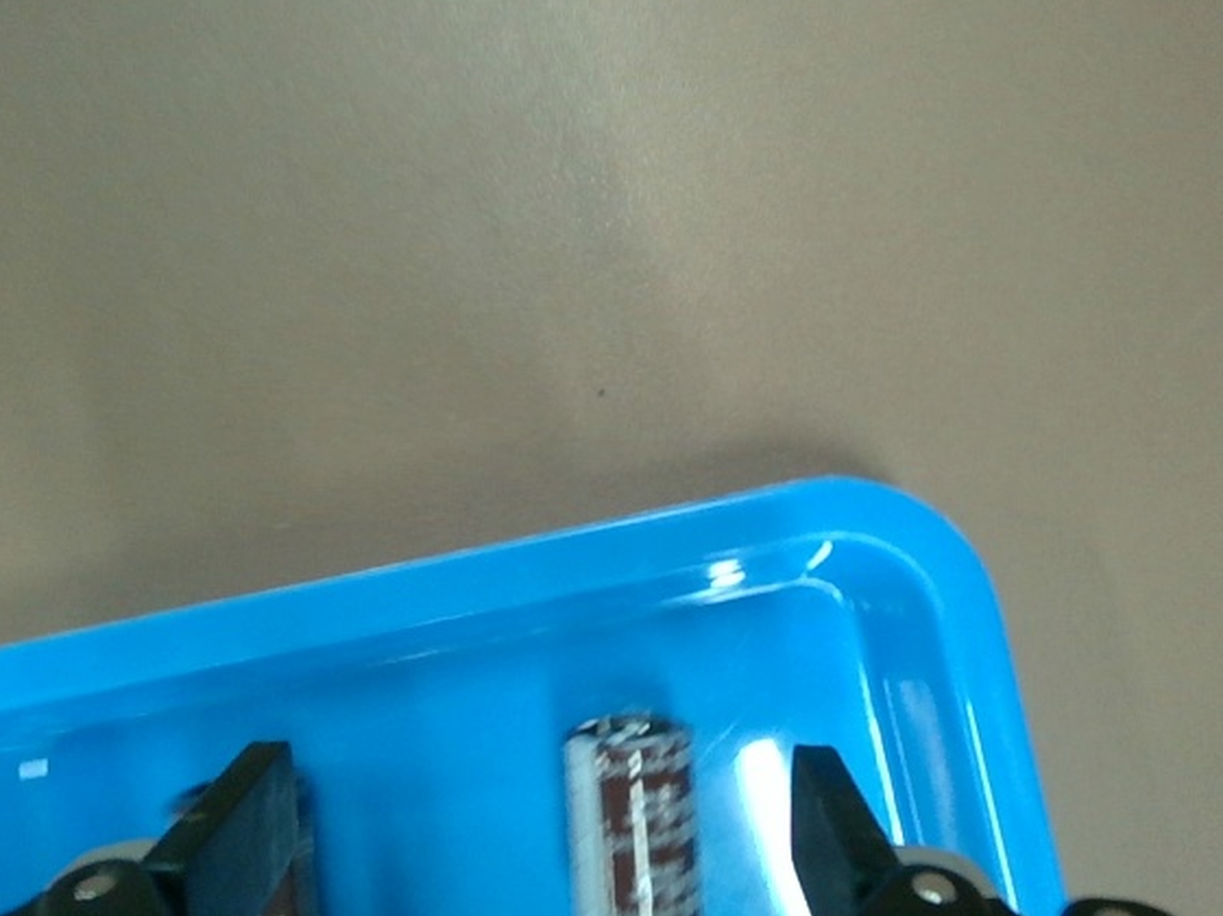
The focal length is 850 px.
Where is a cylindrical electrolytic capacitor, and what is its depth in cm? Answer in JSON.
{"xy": [635, 832], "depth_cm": 18.1}
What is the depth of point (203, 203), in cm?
22.5
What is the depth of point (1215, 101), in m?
0.221
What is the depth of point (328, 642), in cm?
18.5
